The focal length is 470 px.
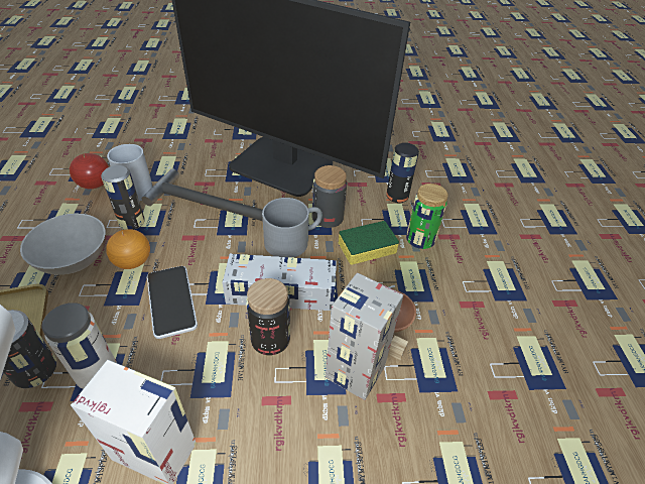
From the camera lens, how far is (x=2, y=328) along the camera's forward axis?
37.7cm

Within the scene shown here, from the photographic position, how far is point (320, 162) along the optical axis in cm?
116.1

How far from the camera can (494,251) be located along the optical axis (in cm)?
98.0

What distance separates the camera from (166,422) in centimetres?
56.4

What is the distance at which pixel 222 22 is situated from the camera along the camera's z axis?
0.975 m

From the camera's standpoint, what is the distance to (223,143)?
122.0 cm

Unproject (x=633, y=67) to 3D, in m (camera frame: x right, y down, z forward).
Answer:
(1.113, -0.626, 1.666)

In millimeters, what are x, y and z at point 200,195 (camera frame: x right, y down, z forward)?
(-271, -104, 1032)

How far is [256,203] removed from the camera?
41.67 inches

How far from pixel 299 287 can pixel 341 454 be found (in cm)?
27.4

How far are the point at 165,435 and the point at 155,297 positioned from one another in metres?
0.329

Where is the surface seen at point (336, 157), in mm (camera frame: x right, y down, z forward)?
(31, -190, 1053)

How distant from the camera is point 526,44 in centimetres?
176.9

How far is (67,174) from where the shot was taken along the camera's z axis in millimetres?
1102

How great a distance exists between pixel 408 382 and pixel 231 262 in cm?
37.0

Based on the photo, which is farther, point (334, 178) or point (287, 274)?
point (334, 178)

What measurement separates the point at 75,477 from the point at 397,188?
787 millimetres

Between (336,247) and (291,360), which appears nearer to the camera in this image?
(291,360)

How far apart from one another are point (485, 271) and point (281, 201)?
1.428ft

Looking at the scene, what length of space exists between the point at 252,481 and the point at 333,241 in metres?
0.488
